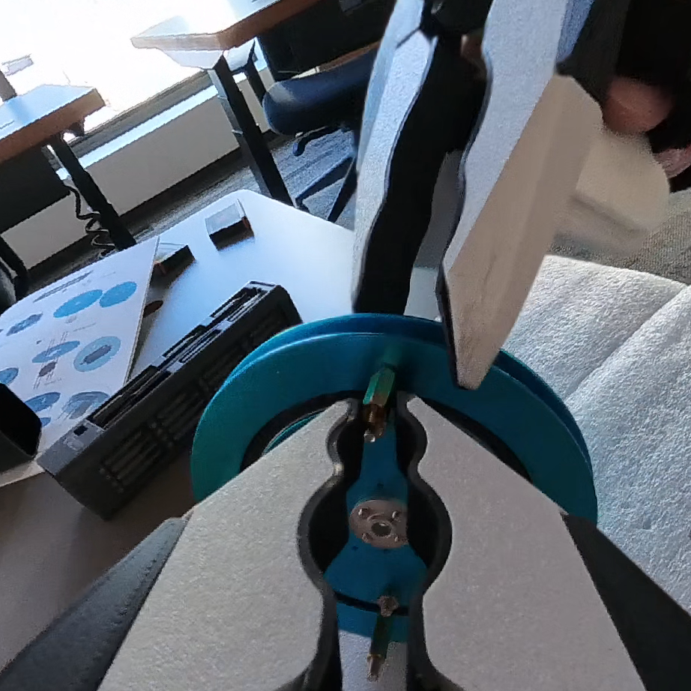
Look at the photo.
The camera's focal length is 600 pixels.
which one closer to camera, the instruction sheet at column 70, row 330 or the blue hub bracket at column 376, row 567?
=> blue hub bracket
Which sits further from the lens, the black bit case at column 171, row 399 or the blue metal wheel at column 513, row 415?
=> black bit case
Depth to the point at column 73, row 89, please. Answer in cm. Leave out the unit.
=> 141.3
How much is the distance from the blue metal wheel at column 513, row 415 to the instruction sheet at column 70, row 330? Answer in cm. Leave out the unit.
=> 47.6
